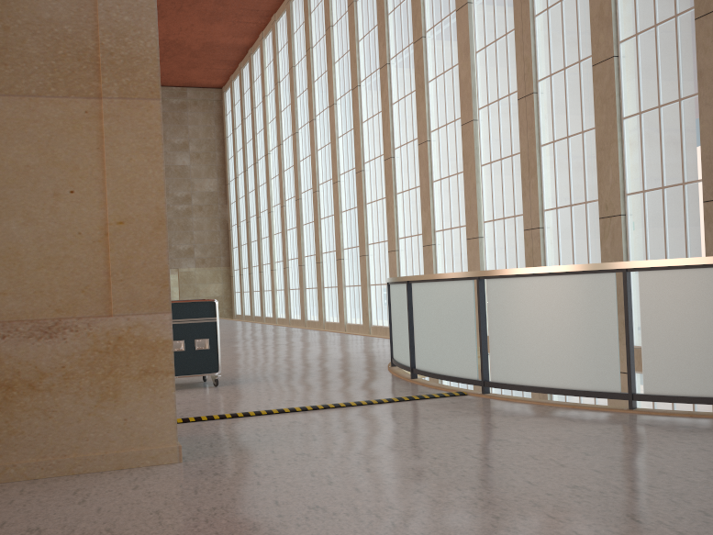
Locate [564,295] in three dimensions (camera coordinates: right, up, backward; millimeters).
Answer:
(2621, -360, -10201)

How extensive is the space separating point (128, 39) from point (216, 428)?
4.56 m

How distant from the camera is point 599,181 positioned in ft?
61.1

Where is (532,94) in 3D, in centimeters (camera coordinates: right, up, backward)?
(457, 447, -2120)

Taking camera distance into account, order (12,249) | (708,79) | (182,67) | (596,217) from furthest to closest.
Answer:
(182,67) → (596,217) → (708,79) → (12,249)

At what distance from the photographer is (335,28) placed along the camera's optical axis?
3672 cm

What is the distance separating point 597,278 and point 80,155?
6053 mm

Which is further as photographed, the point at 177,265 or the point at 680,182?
the point at 177,265

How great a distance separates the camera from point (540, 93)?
21.1 metres

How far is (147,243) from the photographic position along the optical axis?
7821 millimetres

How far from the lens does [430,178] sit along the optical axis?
2744 cm

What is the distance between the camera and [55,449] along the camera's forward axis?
7.47 meters

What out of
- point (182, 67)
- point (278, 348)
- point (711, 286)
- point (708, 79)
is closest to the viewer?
point (711, 286)

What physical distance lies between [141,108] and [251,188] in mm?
47164

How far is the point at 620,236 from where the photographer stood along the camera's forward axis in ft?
58.9

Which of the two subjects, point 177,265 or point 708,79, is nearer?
point 708,79

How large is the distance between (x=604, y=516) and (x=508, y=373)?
18.5 ft

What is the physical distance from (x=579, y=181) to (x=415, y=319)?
317 inches

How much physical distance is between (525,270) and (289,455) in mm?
4351

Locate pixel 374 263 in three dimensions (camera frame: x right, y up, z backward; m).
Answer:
(0.75, 0.14, -32.99)

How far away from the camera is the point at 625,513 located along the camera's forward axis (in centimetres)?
544

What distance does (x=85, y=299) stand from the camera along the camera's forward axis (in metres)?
7.64

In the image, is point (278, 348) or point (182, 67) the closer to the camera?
point (278, 348)
